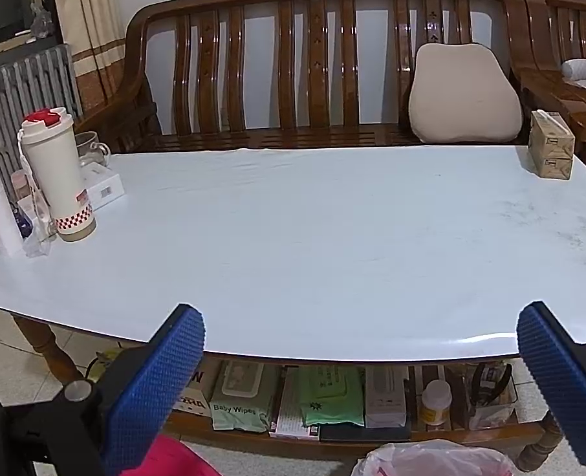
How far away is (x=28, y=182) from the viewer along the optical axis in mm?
479

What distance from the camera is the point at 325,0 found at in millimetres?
1368

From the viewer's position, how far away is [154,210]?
62.0 centimetres

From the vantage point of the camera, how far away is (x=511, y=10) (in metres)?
1.16

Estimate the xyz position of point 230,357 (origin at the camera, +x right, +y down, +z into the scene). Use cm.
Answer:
(-6.4, 11.9, 37.9)

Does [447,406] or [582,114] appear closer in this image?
[447,406]

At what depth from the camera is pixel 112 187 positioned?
0.66 m

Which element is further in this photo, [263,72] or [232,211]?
[263,72]

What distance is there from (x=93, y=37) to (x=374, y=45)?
3.800ft

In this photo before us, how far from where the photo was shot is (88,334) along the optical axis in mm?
419

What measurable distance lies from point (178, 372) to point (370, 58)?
1.59 m

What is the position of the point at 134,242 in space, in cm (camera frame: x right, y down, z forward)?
(-23.2, 1.0, 54.6)

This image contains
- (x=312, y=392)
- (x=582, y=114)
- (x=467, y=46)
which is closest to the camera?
(x=312, y=392)

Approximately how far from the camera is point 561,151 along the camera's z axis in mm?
513

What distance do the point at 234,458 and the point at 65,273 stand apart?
536mm

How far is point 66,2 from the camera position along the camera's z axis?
1.16 meters

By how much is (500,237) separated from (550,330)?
1.362 ft

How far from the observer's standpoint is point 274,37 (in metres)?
1.49

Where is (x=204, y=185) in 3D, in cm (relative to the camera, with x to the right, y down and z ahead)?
(-15.5, -8.7, 67.4)

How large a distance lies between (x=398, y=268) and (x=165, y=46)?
5.199 feet

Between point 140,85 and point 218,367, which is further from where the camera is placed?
point 140,85

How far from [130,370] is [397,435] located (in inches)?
24.20

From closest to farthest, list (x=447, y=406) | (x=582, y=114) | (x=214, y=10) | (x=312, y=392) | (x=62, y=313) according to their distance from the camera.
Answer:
(x=62, y=313) → (x=447, y=406) → (x=312, y=392) → (x=582, y=114) → (x=214, y=10)
